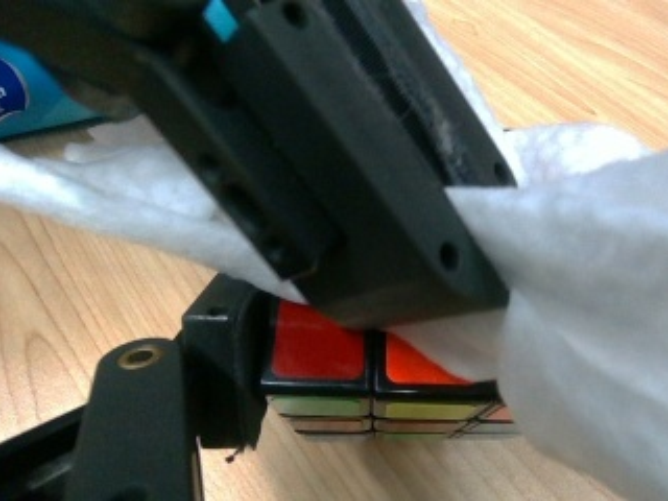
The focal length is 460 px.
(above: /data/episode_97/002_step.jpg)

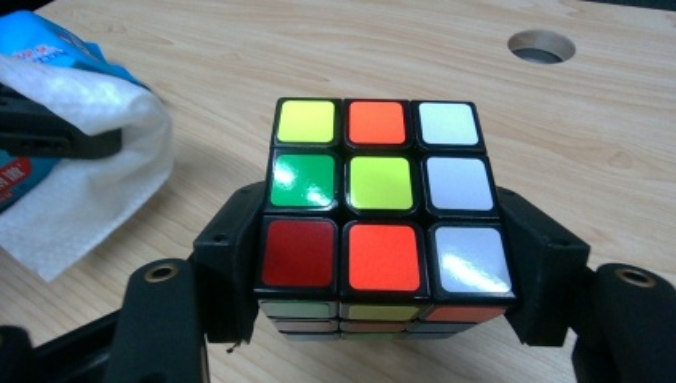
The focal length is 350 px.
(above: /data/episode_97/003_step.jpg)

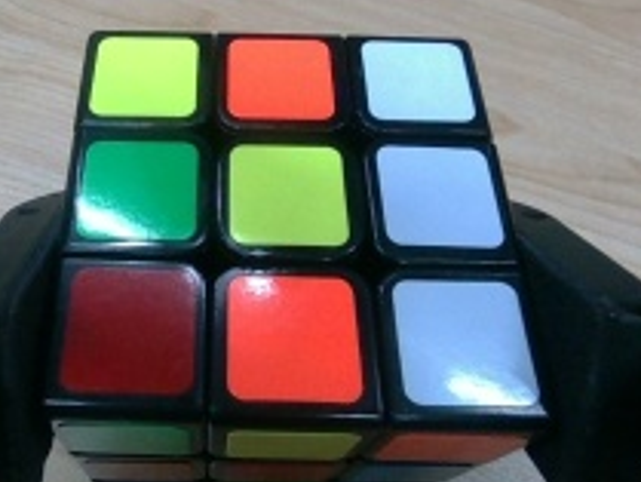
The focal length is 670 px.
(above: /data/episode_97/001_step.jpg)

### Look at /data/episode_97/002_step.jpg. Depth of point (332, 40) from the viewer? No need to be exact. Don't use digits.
Four centimetres.

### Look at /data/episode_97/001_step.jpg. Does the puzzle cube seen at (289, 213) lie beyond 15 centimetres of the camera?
No.

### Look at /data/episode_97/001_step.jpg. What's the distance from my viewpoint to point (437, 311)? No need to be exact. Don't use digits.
Seven centimetres.

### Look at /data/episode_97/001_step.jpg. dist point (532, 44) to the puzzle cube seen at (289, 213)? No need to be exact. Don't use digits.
Sixteen centimetres.

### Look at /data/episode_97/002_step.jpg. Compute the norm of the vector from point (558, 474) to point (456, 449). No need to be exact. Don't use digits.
Three centimetres.

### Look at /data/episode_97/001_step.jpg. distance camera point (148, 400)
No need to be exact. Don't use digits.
Six centimetres.

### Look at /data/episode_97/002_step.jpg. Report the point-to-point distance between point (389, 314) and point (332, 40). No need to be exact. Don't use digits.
Three centimetres.

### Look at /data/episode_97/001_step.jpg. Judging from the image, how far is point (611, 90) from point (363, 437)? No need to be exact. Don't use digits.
Sixteen centimetres.

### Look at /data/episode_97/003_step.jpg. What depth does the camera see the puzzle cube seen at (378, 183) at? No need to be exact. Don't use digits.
Seven centimetres.

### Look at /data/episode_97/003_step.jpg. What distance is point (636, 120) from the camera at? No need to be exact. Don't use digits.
Twenty-two centimetres.

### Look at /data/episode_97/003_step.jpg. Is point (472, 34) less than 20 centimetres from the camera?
No.

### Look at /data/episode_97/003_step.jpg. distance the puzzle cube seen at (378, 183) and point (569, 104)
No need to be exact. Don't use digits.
Twenty-three centimetres.

